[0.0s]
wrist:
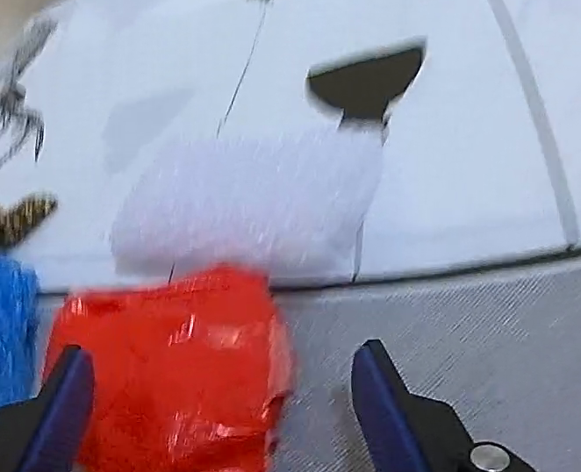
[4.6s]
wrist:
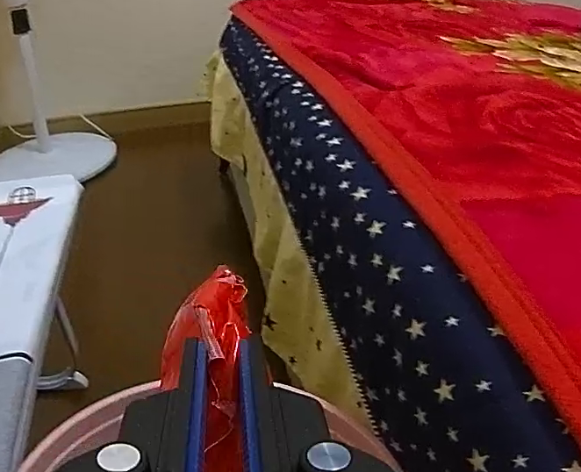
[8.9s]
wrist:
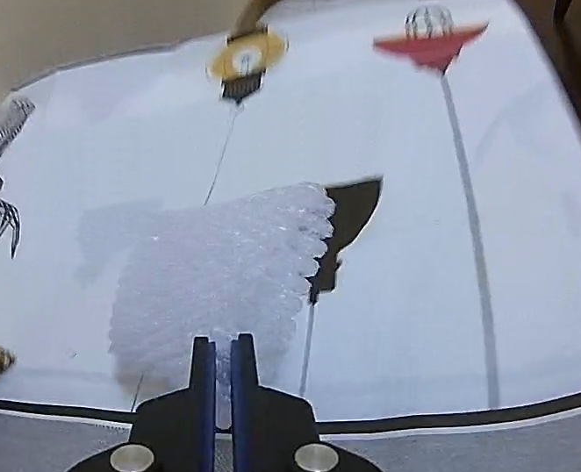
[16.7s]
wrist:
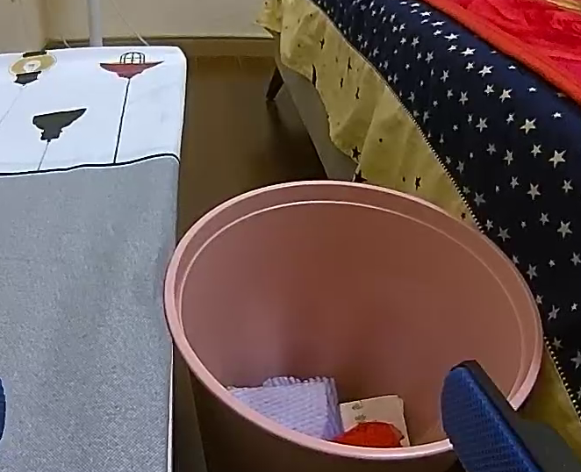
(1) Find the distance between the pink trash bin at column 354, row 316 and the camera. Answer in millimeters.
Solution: 488 mm.
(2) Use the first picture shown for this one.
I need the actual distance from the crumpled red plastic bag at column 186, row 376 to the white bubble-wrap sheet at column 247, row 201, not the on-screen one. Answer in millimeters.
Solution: 74 mm.
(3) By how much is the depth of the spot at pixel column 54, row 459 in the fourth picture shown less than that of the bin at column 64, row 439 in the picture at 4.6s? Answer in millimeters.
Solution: 101 mm.
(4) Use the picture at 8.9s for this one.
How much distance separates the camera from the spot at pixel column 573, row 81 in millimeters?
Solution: 872 mm.
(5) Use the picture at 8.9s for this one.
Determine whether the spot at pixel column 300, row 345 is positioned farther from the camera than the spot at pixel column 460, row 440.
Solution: Yes.
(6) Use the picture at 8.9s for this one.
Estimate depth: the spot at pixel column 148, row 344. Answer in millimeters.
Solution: 163 mm.
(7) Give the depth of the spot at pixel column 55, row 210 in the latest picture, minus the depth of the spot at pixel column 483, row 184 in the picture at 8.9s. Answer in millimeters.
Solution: 145 mm.
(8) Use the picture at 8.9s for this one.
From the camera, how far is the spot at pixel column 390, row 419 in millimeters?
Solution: 170 mm.
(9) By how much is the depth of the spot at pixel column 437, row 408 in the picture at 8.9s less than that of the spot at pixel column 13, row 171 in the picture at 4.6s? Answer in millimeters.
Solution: 1135 mm.
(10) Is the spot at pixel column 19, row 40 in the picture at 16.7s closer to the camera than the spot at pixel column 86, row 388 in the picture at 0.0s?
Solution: No.
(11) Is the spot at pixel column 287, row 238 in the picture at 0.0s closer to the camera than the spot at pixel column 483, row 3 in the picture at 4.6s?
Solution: Yes.
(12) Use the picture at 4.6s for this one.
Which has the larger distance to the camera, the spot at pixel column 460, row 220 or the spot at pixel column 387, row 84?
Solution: The spot at pixel column 387, row 84.
